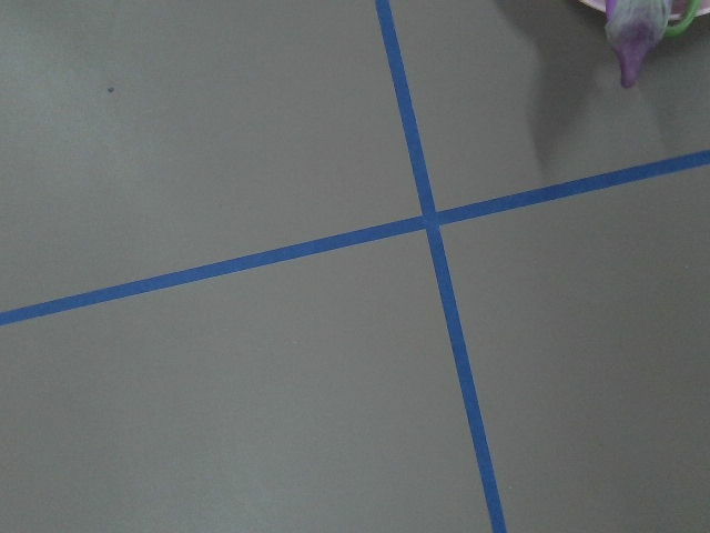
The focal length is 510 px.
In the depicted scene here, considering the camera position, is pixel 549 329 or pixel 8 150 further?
pixel 8 150

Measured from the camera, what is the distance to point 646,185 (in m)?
0.364

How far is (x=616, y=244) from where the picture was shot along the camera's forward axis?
367mm

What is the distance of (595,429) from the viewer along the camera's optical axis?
372mm

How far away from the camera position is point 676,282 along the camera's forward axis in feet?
1.194

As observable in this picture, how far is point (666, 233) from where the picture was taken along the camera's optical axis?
364mm

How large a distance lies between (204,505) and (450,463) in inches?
7.65

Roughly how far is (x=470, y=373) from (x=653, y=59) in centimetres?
25.8

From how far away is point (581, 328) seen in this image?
371mm

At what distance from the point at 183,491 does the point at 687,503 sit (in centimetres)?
37.5

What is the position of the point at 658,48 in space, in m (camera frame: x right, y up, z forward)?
(0.214, 0.155, 0.361)

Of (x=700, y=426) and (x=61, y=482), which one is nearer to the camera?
(x=700, y=426)

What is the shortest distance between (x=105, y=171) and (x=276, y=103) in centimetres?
14.5

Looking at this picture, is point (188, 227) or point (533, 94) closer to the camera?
point (533, 94)

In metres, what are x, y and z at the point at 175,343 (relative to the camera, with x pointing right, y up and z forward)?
(-0.140, -0.058, 0.401)

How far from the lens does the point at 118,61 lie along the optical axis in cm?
40.1

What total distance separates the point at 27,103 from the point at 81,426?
262mm

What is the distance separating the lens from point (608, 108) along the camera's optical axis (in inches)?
14.39

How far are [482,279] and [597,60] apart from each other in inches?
6.89

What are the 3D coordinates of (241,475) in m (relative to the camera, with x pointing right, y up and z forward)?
(-0.088, -0.160, 0.399)

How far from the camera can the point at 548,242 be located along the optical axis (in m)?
0.372
